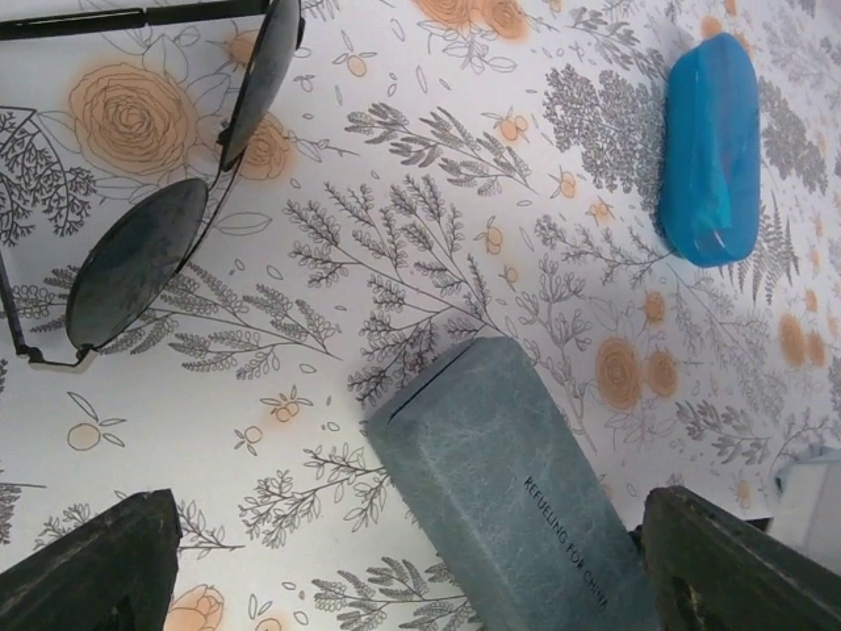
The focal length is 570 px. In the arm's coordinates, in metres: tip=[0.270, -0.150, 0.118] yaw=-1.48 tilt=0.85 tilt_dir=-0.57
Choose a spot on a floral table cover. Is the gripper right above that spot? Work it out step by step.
Floral table cover: at (431, 222)
Where the gripper would land: (214, 477)
Gap right in the image: about 0.089 m
Gap up in the image: about 0.105 m
Image right, in the arm's axes = (cos(yaw), sin(yaw)) = (cos(-1.48), sin(-1.48)) = (0.091, -0.996)
Image up, in the arm's axes = (-sin(yaw), cos(yaw)) = (0.996, 0.091)
Move = gap right * image right + gap up * image up = 0.089 * (0.091, -0.996) + 0.105 * (0.996, 0.091) = (0.113, -0.079) m
New position = tip + move = (0.270, -0.150) + (0.113, -0.079) = (0.383, -0.229) m
Length of the move = sqrt(0.113^2 + (-0.079)^2) = 0.138 m
Lined up (within 0.02 m)? 0.138 >= 0.02, so no
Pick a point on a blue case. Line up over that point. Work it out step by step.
Blue case: at (710, 176)
Where the gripper would land: (214, 477)
Gap right in the image: about 0.264 m
Gap up in the image: about 0.157 m
Image right, in the arm's axes = (cos(yaw), sin(yaw)) = (cos(-1.48), sin(-1.48)) = (0.091, -0.996)
Image up, in the arm's axes = (-sin(yaw), cos(yaw)) = (0.996, 0.091)
Move = gap right * image right + gap up * image up = 0.264 * (0.091, -0.996) + 0.157 * (0.996, 0.091) = (0.180, -0.249) m
New position = tip + move = (0.270, -0.150) + (0.180, -0.249) = (0.450, -0.399) m
Length of the move = sqrt(0.180^2 + (-0.249)^2) = 0.307 m
Already lined up (within 0.02 m)? 0.307 >= 0.02, so no
